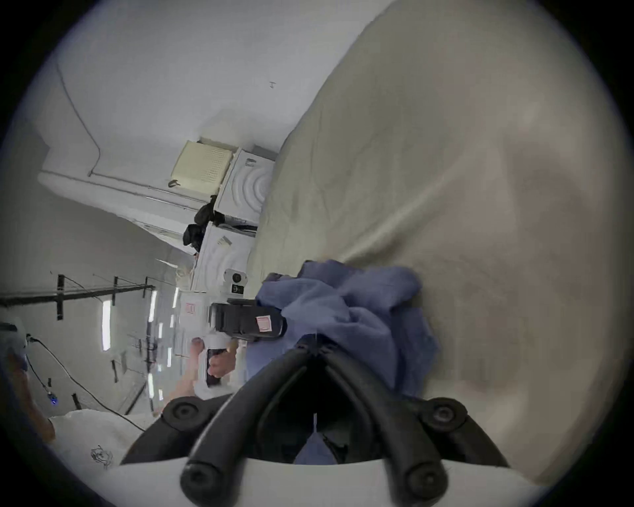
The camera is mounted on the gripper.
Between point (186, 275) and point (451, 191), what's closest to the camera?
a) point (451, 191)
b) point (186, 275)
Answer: a)
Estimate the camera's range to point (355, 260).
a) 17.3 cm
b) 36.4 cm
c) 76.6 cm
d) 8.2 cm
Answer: a)
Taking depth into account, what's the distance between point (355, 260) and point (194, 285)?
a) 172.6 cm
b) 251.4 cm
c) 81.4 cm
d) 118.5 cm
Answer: d)
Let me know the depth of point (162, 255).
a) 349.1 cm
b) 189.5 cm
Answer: a)
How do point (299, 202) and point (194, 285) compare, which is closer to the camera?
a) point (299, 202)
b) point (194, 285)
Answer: a)
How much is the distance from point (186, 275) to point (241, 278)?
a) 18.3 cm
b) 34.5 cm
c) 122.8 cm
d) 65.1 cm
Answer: c)
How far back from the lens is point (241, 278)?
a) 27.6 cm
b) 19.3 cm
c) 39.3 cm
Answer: a)
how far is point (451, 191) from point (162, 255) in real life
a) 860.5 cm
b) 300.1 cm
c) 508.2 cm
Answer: c)
